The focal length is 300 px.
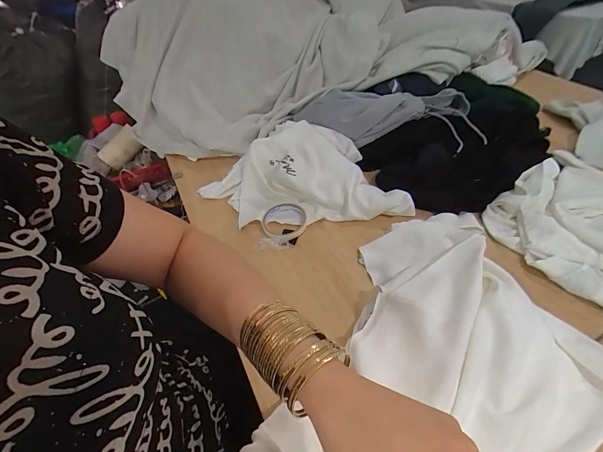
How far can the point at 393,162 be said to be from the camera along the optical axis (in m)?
0.637

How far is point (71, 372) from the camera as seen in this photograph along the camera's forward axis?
157mm

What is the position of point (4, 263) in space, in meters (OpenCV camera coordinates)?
(-0.150, 0.019, 0.153)

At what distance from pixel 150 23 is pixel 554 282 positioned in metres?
1.154

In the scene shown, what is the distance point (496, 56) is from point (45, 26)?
2650mm

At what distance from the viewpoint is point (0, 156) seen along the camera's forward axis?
6.81 inches

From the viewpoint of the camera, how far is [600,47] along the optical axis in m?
1.322

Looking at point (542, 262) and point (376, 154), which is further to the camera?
point (376, 154)

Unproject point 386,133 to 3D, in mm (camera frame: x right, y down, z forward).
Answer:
(184, -199, 654)

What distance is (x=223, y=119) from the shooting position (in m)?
0.814

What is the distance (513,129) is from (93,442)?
808mm

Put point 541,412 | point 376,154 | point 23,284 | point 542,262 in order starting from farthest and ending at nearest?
point 376,154
point 542,262
point 541,412
point 23,284

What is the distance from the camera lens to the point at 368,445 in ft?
0.508

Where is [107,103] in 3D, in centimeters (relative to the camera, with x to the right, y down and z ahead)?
(-125.5, -79.2, 195.9)

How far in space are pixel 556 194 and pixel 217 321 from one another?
0.637m

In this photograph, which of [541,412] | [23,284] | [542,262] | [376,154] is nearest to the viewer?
[23,284]

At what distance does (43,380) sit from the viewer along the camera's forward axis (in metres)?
0.148

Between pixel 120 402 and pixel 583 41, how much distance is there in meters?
1.946

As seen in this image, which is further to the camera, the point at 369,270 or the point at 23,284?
the point at 369,270

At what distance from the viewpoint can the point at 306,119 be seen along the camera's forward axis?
0.723 m

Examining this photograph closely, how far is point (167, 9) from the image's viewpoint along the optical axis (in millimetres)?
818

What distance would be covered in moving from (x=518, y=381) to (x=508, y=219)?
306 mm

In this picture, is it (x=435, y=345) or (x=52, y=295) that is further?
(x=435, y=345)
